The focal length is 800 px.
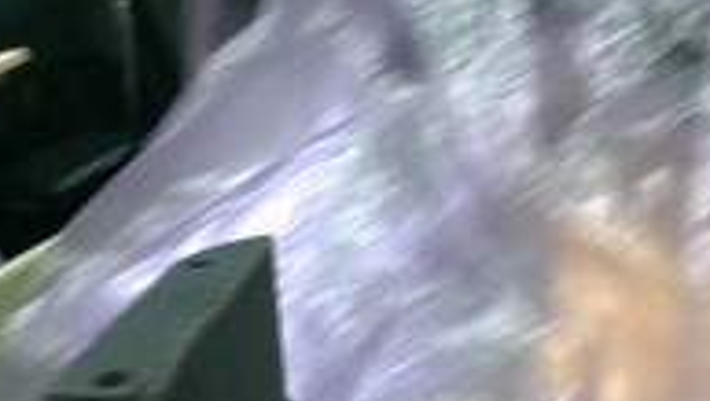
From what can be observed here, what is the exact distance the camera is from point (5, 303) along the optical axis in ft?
1.000

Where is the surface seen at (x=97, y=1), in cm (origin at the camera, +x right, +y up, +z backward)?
(-57.6, 45.0, -200.6)

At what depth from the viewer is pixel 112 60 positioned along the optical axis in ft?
6.811

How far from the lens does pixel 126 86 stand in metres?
2.046

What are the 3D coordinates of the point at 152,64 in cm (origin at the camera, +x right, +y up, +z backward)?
(-46.0, 31.3, -201.3)

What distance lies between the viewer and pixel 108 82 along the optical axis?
2.138 meters

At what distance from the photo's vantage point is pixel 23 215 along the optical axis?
85.43 inches

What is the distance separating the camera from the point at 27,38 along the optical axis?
2.121 metres

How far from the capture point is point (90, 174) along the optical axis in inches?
76.15

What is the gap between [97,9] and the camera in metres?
2.020

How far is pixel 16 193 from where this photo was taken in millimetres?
1992
